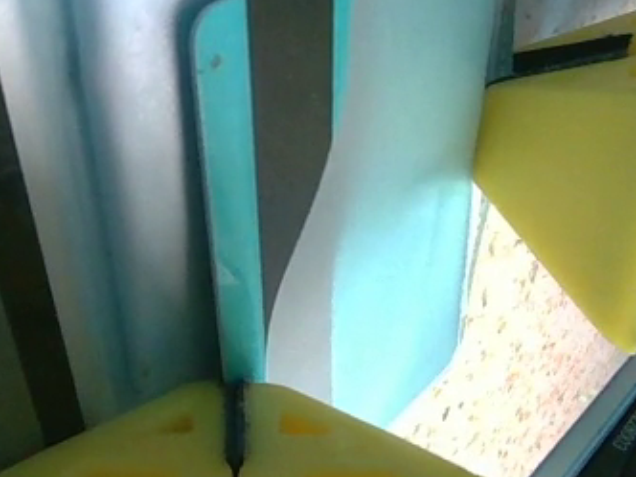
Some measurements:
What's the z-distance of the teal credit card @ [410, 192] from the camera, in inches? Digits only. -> 4.2
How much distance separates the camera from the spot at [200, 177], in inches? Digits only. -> 2.9
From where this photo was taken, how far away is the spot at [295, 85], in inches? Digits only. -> 3.0
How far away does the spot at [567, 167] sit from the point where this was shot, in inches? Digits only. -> 4.1
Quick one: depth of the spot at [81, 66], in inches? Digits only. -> 2.4
